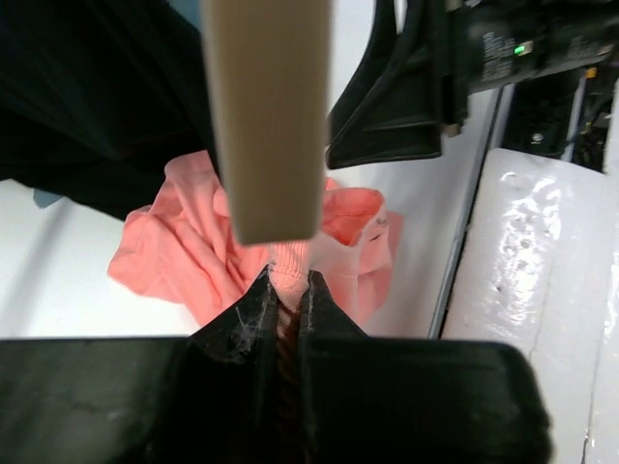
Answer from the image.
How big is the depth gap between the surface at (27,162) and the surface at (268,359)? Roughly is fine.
403 mm
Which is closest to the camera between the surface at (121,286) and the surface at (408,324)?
the surface at (408,324)
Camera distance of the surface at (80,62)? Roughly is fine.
279 mm
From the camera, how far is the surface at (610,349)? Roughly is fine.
377 mm
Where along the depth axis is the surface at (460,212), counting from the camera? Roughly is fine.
448 mm
